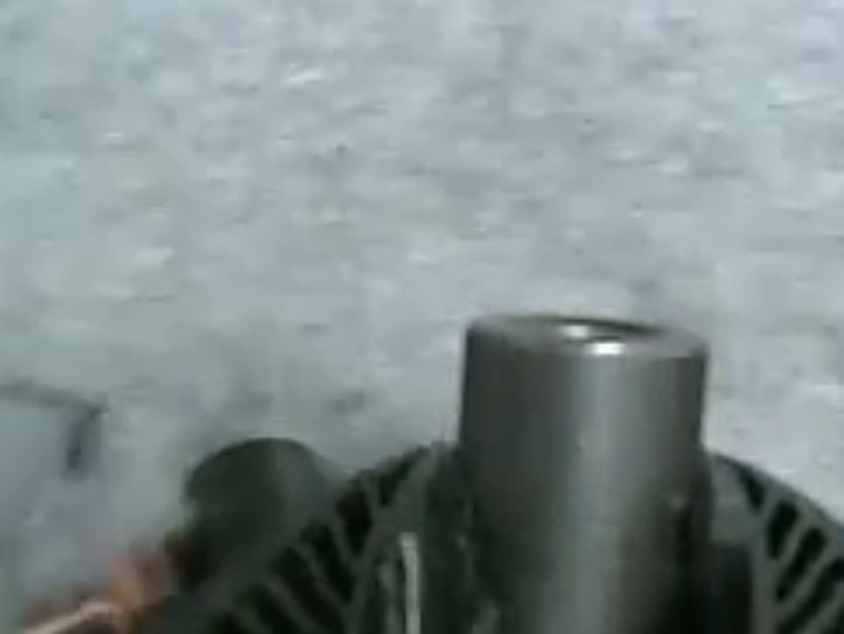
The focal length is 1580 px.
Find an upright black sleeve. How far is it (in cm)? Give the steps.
Position in the image: (562, 558)
Edges: (422, 574), (712, 574)
Size in the image = 712 - 422 = 290 px
Real size: about 2.2 cm
Depth = focal length * real size / size in the image = 1580 * 2.2 / 290 = 12.0 cm
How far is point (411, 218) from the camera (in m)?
0.255
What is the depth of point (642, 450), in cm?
11.7
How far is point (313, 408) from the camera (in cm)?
23.0
